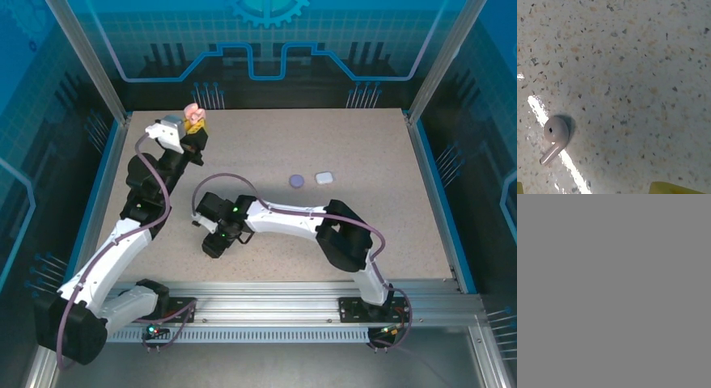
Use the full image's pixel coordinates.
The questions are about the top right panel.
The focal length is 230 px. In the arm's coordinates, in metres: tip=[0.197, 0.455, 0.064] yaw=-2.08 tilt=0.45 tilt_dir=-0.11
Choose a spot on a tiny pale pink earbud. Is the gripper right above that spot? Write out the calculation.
Tiny pale pink earbud: at (555, 136)
Spot straight below the gripper: (600, 159)
Gap right in the image ~ -0.027 m
Gap up in the image ~ 0.015 m
Image right, in the arm's axes = (cos(yaw), sin(yaw)) = (cos(-2.08), sin(-2.08)) = (-0.487, -0.873)
Image up, in the arm's axes = (-sin(yaw), cos(yaw)) = (0.873, -0.487)
Move = gap right * image right + gap up * image up = -0.027 * (-0.487, -0.873) + 0.015 * (0.873, -0.487) = (0.026, 0.016) m
Target = tip + move = (0.197, 0.455) + (0.026, 0.016) = (0.223, 0.471) m
Length of the move = sqrt(0.026**2 + 0.016**2) = 0.031 m
Lined up (within 0.02 m)? 0.031 >= 0.02, so no
